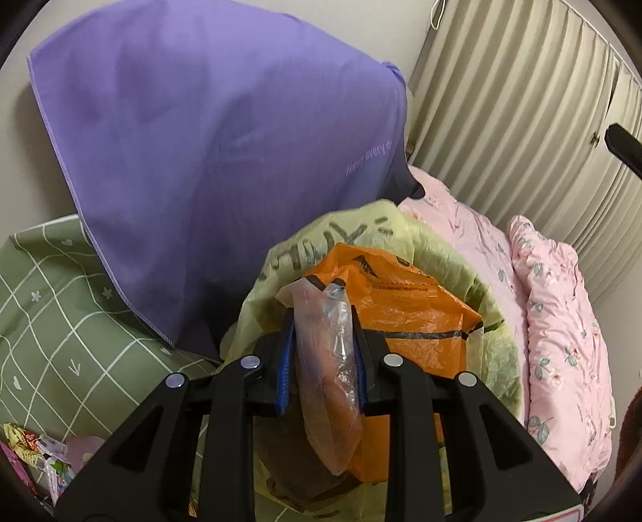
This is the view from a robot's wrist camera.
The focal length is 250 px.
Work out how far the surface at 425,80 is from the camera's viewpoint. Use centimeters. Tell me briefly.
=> The surface at 425,80 sits 128.1 cm from the camera.
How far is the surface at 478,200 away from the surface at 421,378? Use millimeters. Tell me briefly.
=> The straight-line distance between the surface at 478,200 and the surface at 421,378 is 2025 mm.
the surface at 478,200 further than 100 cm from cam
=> yes
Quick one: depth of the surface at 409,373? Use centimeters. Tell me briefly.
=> The camera is separated from the surface at 409,373 by 6.7 cm.
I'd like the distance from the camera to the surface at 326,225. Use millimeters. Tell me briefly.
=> The surface at 326,225 sits 167 mm from the camera.
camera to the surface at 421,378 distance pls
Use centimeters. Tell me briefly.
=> The surface at 421,378 lies at roughly 6.5 cm from the camera.
